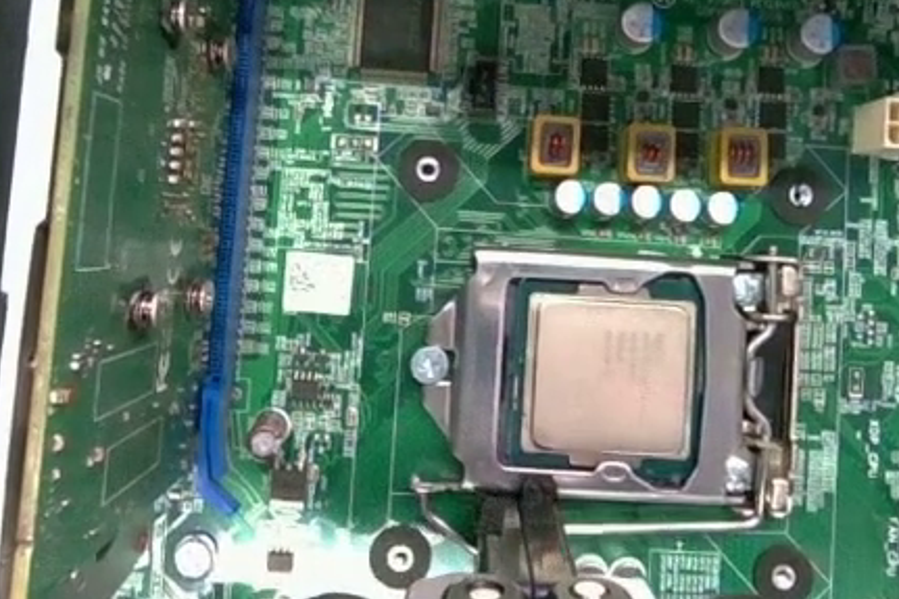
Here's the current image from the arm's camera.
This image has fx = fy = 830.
<question>If the photo were flipped vertically, which side would the small square silver-topped cpu at column 610, row 370 be on, left or right?
A: right B: left</question>
<answer>A</answer>
<question>Which half, bottom or top, does the small square silver-topped cpu at column 610, row 370 occupy after the frame is given a three-quarter turn clockwise?
A: bottom B: top</question>
<answer>B</answer>
